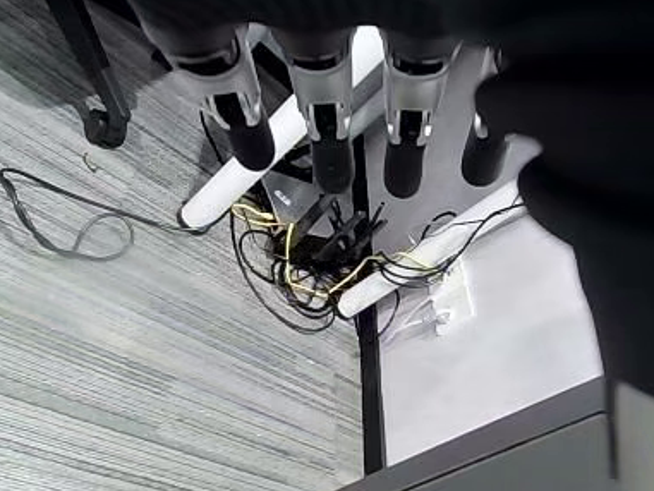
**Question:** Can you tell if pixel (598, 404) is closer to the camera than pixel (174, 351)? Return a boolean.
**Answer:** true

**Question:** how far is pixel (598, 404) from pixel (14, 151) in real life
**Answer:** around 0.789 m

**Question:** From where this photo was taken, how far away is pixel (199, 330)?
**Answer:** around 0.822 m

